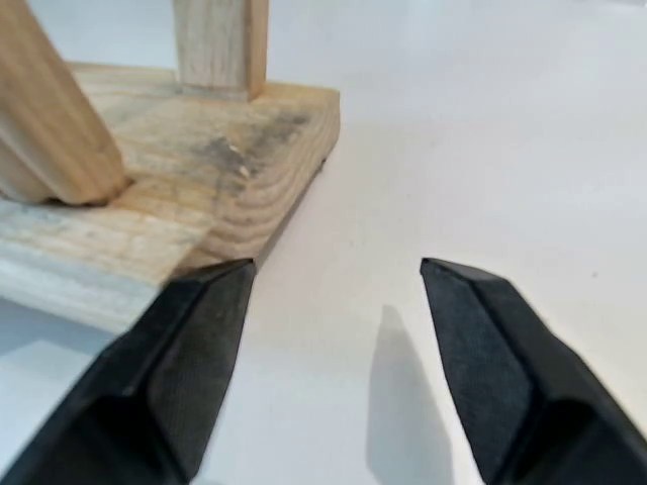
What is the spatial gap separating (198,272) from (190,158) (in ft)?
0.184

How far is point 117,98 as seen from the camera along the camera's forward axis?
0.151 m

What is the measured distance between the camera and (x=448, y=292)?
8.1 cm

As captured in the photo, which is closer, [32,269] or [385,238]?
[32,269]

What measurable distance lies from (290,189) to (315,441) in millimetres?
92

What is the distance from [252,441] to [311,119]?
12.8 centimetres

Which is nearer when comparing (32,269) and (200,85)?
(32,269)

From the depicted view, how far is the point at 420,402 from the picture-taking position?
0.097 metres

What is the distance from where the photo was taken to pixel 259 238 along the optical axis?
4.40 inches

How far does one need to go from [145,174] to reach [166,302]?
5.9cm

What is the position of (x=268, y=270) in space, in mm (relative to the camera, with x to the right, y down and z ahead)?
(-25, 5, 127)

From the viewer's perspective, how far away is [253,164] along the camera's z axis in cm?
11.1

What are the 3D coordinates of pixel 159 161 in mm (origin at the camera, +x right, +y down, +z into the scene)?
(-59, -34, 108)

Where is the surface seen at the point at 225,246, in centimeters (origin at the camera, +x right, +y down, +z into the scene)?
(-3.1, -0.4, 9.4)

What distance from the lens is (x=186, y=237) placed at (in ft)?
0.276

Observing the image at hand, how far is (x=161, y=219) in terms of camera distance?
8.8 cm

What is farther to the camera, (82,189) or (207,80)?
(207,80)

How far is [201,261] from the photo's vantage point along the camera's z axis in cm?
8.6

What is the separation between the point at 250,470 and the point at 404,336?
6.3 cm

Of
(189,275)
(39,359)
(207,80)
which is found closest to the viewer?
(189,275)

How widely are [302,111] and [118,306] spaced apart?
4.45 inches

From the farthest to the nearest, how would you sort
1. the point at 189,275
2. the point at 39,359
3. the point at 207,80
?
the point at 207,80 > the point at 39,359 > the point at 189,275

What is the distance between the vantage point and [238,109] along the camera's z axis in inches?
5.69
